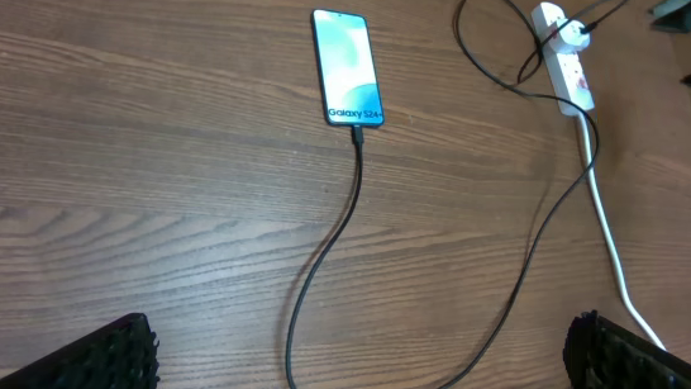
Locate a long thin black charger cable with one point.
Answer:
(357, 185)

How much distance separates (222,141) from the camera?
1.387 ft

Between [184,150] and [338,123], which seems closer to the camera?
[184,150]

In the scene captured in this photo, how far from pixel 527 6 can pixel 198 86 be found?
0.60 metres

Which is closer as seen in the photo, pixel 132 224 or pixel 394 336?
pixel 132 224

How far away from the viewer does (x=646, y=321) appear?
0.61 m

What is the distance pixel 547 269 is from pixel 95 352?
1.910ft

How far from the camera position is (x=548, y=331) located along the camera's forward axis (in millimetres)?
526

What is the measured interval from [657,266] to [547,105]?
320 millimetres

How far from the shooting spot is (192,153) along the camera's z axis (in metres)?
0.41

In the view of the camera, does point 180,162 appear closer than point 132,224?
No

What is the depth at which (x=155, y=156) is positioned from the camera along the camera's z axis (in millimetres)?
392

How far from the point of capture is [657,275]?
652 mm

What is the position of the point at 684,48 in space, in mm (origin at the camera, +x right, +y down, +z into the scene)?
(764, -328, 903)

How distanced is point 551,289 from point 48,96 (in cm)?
61.1

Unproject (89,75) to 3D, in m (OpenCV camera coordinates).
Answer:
(-0.241, -0.112, 0.388)

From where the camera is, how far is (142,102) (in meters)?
0.40

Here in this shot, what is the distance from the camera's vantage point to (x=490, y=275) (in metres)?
0.51
